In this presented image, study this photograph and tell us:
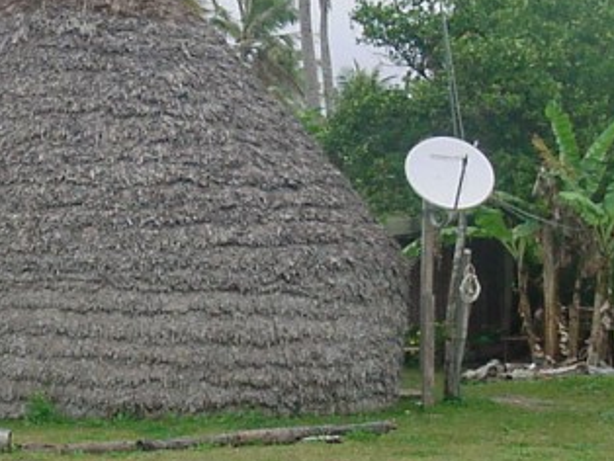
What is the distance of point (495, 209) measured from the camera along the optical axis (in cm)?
2000

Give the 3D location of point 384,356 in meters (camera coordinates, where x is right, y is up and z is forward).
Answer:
(0.73, -1.18, 14.69)

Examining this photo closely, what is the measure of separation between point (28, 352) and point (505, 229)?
7.89 meters

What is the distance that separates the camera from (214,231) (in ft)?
45.5

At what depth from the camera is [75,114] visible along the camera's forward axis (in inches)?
568

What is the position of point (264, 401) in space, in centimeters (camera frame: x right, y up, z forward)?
(-37, -151, 1380)

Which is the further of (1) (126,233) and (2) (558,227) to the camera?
(2) (558,227)

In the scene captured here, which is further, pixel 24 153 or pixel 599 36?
pixel 599 36

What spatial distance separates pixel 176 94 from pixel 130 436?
11.7ft

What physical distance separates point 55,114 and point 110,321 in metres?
2.12

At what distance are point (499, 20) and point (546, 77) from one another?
1.18m

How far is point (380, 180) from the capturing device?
21.2 m

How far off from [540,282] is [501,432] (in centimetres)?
957

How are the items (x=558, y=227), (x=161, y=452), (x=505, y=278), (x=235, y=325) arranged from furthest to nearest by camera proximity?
1. (x=505, y=278)
2. (x=558, y=227)
3. (x=235, y=325)
4. (x=161, y=452)

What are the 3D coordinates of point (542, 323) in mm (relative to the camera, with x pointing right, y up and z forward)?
(3251, -1282, 21600)

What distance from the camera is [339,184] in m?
15.2

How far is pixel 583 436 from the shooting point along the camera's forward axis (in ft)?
41.6

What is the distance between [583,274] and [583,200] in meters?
2.42

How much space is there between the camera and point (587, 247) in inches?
765

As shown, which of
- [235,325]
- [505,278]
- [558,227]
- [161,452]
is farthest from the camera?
[505,278]

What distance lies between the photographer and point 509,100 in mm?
19795

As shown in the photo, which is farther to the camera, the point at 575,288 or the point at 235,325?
the point at 575,288

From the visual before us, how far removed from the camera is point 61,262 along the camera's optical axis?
13.7 m
